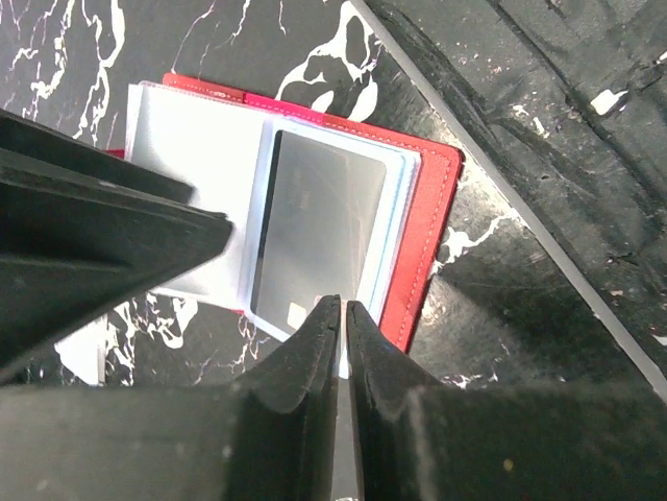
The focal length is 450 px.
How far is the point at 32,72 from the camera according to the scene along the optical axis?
32.1cm

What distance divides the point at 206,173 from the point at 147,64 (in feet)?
0.29

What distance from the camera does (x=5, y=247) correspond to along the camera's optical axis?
0.12 metres

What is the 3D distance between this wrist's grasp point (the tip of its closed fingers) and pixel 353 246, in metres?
0.03

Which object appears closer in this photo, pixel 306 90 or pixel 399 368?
pixel 399 368

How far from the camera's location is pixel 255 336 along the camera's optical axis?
232 millimetres

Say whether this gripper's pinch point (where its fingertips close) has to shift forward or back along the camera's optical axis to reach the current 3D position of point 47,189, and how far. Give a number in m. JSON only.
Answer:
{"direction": "back", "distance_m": 0.031}

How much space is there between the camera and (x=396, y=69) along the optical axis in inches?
6.43

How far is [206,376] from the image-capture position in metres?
0.26

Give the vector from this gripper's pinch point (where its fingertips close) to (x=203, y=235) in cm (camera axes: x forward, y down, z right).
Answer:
(0.7, -2.4, -4.7)

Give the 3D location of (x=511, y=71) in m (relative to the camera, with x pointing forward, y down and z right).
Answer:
(0.155, -0.062, 0.062)

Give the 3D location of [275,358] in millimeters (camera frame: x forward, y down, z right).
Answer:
(93, 22, -12)

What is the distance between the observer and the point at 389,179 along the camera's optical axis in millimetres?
161

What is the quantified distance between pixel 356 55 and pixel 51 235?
12.1 centimetres

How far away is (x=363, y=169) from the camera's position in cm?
16.6

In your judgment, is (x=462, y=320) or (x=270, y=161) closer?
(x=462, y=320)

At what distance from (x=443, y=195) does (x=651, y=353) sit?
0.09 metres

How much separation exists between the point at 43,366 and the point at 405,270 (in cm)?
38.1

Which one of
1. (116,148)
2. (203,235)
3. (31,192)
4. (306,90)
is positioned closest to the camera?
(31,192)

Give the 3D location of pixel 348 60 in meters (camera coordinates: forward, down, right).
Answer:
(0.174, -0.073, 0.006)

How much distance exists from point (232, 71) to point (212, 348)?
14.6 centimetres

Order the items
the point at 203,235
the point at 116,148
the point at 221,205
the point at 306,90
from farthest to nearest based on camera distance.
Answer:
the point at 116,148
the point at 221,205
the point at 306,90
the point at 203,235

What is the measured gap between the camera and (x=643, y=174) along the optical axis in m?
0.13

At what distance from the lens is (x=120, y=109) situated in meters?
0.27

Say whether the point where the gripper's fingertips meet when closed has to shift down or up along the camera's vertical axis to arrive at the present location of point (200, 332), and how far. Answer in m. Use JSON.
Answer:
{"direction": "down", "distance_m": 0.028}

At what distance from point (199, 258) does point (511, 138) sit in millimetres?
117

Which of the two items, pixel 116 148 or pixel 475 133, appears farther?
pixel 116 148
